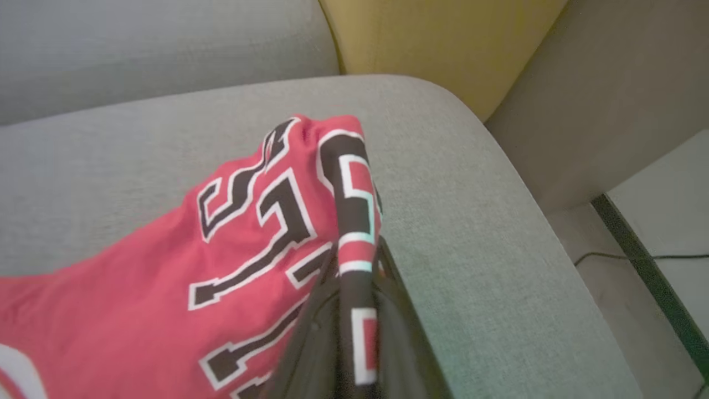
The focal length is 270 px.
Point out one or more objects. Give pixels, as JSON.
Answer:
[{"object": "jersey", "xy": [221, 238]}, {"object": "cable", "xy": [679, 256]}]

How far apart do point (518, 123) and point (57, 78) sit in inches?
27.45

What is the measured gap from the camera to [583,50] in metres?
0.375

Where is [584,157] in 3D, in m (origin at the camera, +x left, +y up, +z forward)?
(-0.367, 0.103, 0.424)

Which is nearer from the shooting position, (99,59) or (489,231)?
(489,231)

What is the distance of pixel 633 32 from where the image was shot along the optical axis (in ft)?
1.032

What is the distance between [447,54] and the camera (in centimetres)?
38.0

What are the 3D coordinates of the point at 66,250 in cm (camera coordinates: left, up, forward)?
(17.7, -1.8, 16.0)

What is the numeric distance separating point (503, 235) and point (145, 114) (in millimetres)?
309

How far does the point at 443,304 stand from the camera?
17.2 centimetres

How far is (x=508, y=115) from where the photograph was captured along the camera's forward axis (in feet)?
1.745

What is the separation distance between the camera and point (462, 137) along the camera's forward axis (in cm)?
25.4

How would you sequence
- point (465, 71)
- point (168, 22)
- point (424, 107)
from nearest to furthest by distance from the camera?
1. point (424, 107)
2. point (168, 22)
3. point (465, 71)

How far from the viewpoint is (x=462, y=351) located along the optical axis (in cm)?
16.0

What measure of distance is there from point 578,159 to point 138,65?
2.109 feet

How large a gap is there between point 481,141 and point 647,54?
0.915 feet

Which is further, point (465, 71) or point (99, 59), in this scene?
point (465, 71)

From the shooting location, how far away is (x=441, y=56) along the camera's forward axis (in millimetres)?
379
